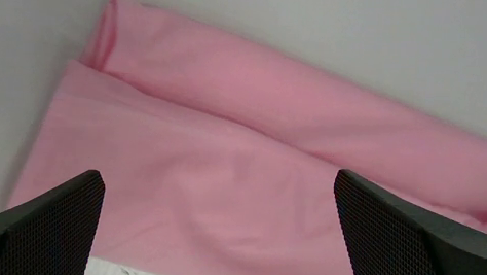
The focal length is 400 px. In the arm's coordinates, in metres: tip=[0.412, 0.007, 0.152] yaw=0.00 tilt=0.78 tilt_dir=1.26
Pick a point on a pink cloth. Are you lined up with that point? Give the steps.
Pink cloth: at (218, 139)
Going straight down, the gripper lands at: (162, 125)
Offset right in the image ≈ 0.041 m
Offset up in the image ≈ -0.012 m
Image right, in the arm's axes = (cos(yaw), sin(yaw)) = (cos(0.00), sin(0.00)) = (1.000, 0.000)
Image up, in the arm's axes = (-sin(yaw), cos(yaw)) = (0.000, 1.000)
Move = offset right · image right + offset up · image up = 0.041 · (1.000, 0.000) + (-0.012) · (0.000, 1.000) = (0.041, -0.012) m
Goal = tip + move = (0.412, 0.007) + (0.041, -0.012) = (0.453, -0.005) m
Length of the move = √(0.041² + (-0.012)²) = 0.043 m
Lined up (within 0.02 m)? 0.043 ≥ 0.02, so no
